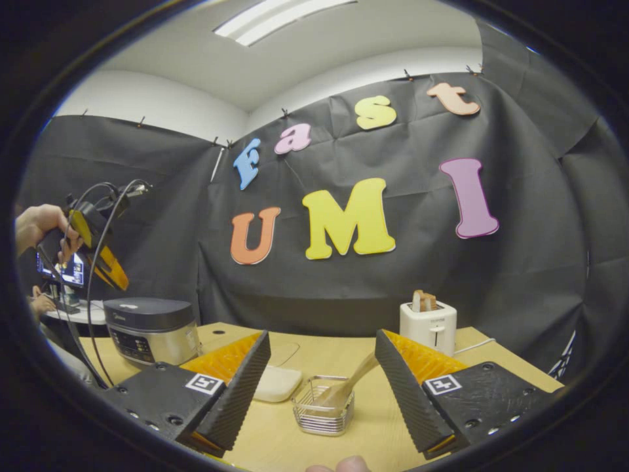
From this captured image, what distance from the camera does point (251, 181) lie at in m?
1.17

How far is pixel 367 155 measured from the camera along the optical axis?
2.656 feet

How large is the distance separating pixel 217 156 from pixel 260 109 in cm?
122.7

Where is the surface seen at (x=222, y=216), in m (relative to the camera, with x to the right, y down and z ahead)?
(-0.543, -0.140, 1.192)

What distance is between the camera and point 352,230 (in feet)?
2.52

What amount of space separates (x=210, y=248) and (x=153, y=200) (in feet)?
1.57

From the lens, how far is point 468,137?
22.48 inches

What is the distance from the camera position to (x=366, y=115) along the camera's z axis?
2.821 ft

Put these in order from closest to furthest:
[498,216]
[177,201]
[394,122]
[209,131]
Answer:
[498,216] < [394,122] < [177,201] < [209,131]

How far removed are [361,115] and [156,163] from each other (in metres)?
1.17

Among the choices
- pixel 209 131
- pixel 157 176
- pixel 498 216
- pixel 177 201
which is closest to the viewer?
pixel 498 216

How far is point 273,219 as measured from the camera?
99.0 centimetres

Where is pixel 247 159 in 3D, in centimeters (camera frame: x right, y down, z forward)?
(-42.8, -56.3, 126.0)

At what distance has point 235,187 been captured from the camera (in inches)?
48.81

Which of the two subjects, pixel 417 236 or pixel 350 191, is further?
pixel 350 191

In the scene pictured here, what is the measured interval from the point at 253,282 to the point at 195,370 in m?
0.91

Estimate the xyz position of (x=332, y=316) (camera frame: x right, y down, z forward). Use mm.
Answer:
(66, 335, 739)

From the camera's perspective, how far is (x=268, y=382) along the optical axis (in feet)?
1.05

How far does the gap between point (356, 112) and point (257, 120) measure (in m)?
1.63

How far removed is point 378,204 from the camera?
732 mm

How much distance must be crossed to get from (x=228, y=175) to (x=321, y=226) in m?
0.87

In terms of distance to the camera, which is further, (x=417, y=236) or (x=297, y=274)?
(x=297, y=274)

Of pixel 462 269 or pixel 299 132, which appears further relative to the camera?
pixel 299 132
